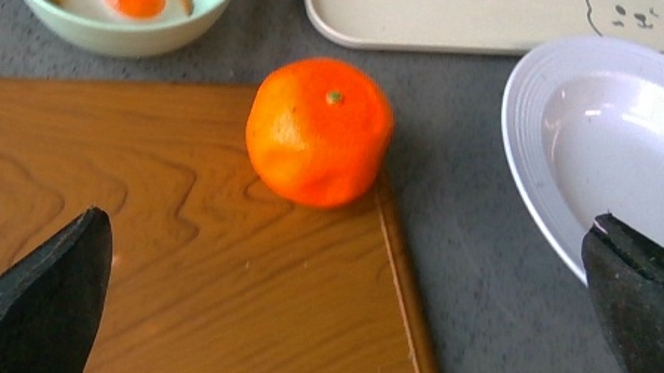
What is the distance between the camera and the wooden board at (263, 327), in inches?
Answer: 10.4 inches
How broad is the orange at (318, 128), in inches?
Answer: 2.6 inches
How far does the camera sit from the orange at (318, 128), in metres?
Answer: 0.267 metres
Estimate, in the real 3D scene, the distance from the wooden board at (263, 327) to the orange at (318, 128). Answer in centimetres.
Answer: 9.3 centimetres
